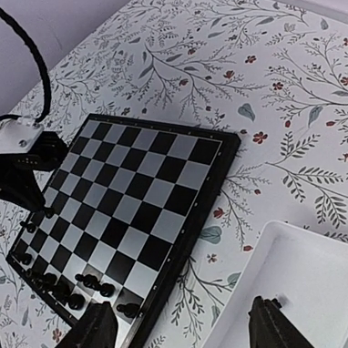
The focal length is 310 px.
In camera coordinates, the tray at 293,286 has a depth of 9.7in.
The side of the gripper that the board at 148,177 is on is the left.
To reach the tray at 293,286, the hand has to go right.
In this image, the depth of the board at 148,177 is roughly 14.7in.
